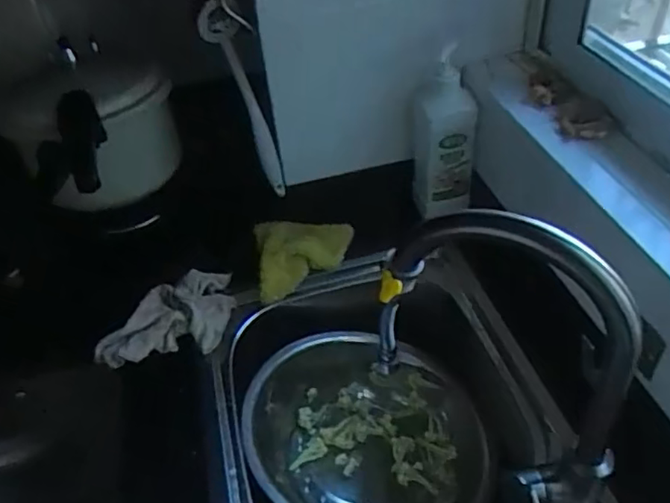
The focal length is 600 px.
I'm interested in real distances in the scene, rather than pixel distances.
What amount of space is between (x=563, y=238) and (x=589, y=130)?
353mm

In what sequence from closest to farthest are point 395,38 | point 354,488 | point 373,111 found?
1. point 354,488
2. point 395,38
3. point 373,111

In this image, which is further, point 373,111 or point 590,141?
point 373,111

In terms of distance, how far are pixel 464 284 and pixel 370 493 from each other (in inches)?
12.30

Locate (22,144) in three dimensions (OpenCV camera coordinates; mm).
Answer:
(-440, -151, 839)

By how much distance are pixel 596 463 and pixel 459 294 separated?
1.133ft

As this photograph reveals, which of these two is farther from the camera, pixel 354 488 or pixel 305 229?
pixel 305 229

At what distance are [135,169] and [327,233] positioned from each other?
1.023 feet

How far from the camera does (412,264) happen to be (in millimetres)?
482

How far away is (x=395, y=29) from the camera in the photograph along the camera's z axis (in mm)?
862

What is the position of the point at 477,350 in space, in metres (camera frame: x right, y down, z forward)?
(0.240, 0.167, 1.004)

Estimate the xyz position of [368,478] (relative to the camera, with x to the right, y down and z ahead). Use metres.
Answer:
(0.045, 0.305, 0.799)

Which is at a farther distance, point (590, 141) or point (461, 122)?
point (461, 122)

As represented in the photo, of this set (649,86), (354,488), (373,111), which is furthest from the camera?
(373,111)

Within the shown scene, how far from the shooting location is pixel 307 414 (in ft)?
2.852

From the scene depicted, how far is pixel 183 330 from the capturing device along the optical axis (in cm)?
81.5

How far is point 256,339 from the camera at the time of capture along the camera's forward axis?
97.8 cm

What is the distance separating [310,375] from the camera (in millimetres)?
938

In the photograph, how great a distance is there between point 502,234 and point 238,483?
0.449 m

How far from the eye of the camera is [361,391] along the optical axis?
890 mm

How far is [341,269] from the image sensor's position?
2.959ft

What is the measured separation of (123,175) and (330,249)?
33.6 cm

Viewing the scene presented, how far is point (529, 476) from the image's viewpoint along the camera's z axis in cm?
55.4
